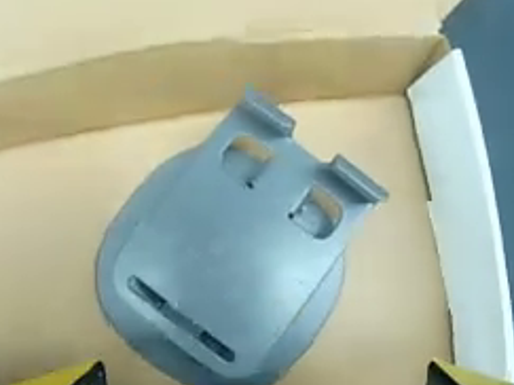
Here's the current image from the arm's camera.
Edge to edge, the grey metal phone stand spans 9 centimeters.
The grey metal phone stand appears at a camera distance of 15 centimeters.
